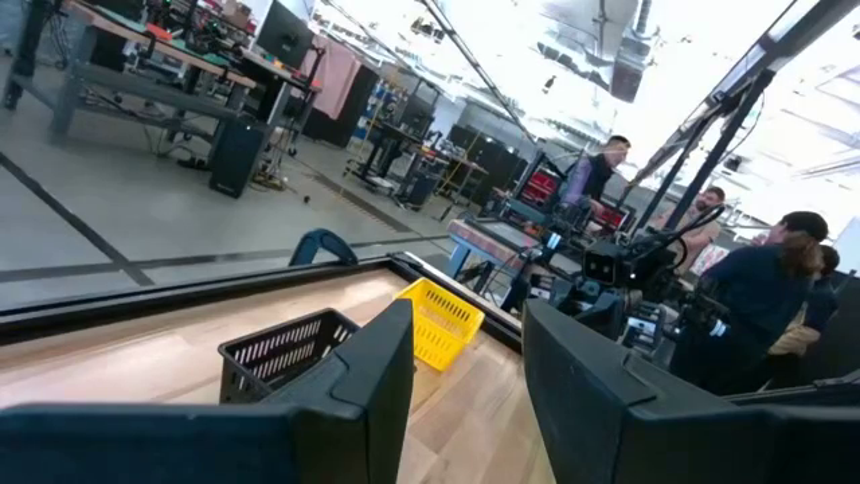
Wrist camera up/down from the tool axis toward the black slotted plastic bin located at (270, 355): down
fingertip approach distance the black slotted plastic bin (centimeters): 22.3
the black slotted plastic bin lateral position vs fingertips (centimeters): left 15.1
